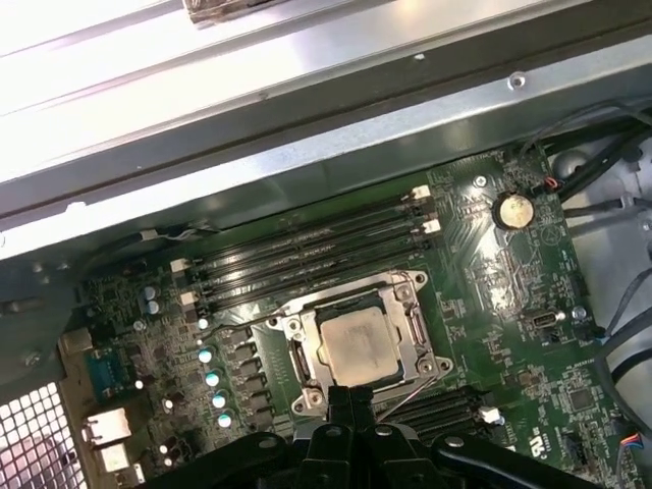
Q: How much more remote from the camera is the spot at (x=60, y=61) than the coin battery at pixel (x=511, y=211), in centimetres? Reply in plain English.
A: by 3.7cm
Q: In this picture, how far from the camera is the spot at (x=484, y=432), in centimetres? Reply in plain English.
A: 23.8cm or so.
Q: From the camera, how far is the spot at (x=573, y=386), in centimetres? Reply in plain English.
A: Maybe 24.6cm.
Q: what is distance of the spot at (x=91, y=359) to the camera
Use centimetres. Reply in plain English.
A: The depth is 24.5cm.
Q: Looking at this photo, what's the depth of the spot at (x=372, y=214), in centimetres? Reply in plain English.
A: Roughly 24.7cm from the viewpoint.
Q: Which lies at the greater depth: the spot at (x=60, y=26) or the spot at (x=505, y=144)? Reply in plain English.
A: The spot at (x=60, y=26) is further.
